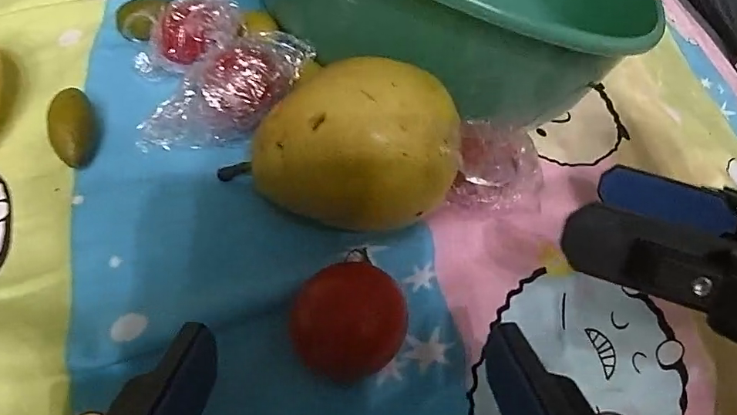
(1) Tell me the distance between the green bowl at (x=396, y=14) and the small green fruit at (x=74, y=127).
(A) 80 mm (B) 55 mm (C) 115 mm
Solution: C
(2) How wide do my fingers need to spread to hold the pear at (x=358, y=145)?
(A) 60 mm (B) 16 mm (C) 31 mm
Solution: A
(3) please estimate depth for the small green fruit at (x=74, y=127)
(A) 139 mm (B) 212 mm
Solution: A
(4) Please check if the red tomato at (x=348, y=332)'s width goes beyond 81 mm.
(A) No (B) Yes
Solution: A
